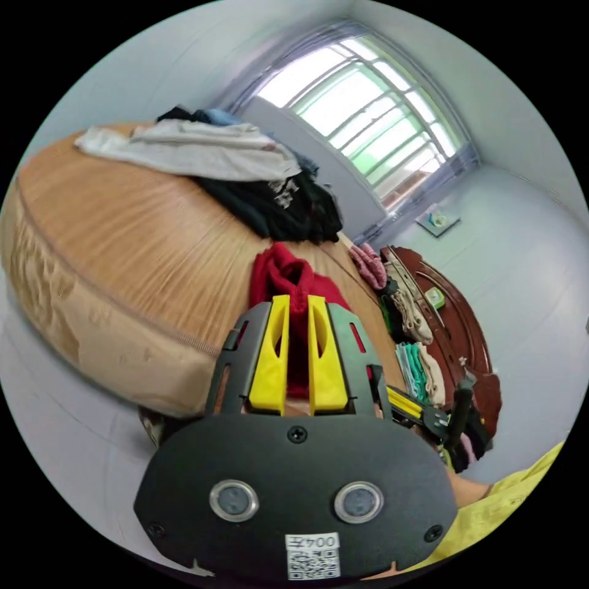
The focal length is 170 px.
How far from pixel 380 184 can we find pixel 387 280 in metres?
2.17

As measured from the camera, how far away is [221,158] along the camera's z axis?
21.30 inches

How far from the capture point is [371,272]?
149.2 cm

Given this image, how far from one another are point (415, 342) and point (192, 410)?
59.64 inches

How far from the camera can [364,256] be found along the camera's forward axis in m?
1.48

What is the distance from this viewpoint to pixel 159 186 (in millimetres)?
368

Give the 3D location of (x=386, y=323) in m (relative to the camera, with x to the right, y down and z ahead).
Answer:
(0.710, 0.177, 1.266)

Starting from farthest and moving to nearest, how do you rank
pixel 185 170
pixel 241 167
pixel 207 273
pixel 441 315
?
pixel 441 315 > pixel 241 167 > pixel 185 170 > pixel 207 273

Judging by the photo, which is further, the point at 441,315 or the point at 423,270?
the point at 423,270

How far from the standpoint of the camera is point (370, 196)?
2.45 m

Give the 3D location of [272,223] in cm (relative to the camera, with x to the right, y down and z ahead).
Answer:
(-10.2, -31.2, 65.7)

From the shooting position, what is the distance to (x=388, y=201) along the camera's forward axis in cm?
270.1

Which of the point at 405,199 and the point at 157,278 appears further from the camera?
the point at 405,199

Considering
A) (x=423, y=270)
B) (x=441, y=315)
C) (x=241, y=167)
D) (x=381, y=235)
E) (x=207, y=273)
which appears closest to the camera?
(x=207, y=273)

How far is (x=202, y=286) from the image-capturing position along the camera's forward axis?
0.32 m

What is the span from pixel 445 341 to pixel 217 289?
1.90 metres

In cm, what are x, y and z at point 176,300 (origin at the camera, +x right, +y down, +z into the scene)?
(-21.5, 0.0, 26.4)

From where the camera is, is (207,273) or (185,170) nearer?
(207,273)

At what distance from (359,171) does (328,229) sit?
206.4 centimetres

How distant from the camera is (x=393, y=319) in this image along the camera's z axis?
4.143ft

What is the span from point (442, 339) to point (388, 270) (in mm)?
1186

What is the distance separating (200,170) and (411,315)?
5.057 feet

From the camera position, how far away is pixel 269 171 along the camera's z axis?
656mm
